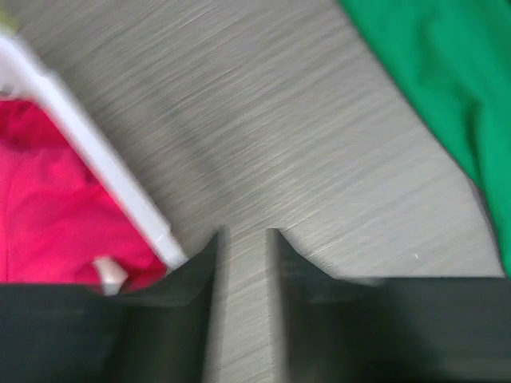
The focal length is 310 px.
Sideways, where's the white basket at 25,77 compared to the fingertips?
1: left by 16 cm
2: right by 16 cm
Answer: 1
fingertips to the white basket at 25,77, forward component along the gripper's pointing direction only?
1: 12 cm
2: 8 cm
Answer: 1
